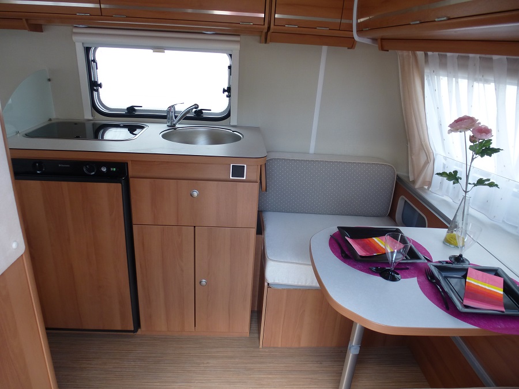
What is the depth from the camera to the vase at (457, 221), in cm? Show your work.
Edge pixels: (468, 196), (449, 246)
Real size parallel to the image plane ≈ 17.8 cm
Size in the image = √((468 - 449)² + (246 - 196)²) = 53 px
Focal length ≈ 360 px
Depth = focal length · real size / size in the image = 360 · 17.8 / 53 = 120.9 cm
